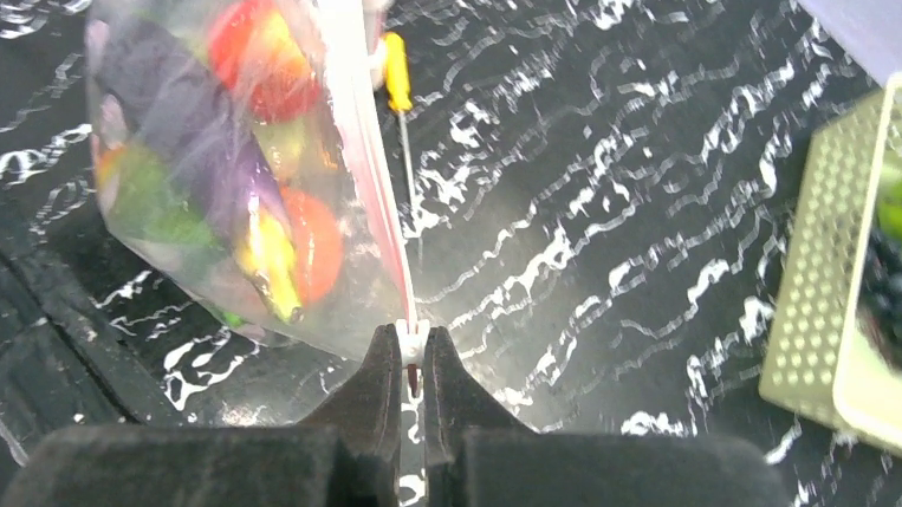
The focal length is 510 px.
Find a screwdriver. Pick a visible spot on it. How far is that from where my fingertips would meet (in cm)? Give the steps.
Where the fingertips would meet: pixel (415, 335), depth ~ 14.9 cm
Screwdriver: pixel (397, 80), depth ~ 43.4 cm
Forward = object depth - fingertip depth = 43.4 - 14.9 = 28.5 cm
Right of the fingertips ~ -1.8 cm
Down from the fingertips ~ -17.9 cm
Total distance = sqrt(forward**2 + right**2 + down**2) = sqrt(28.5**2 + (-1.8)**2 + (-17.9)**2) = 33.7 cm
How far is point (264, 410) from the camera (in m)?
0.385
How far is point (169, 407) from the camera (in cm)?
37.9
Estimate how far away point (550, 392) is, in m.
0.414
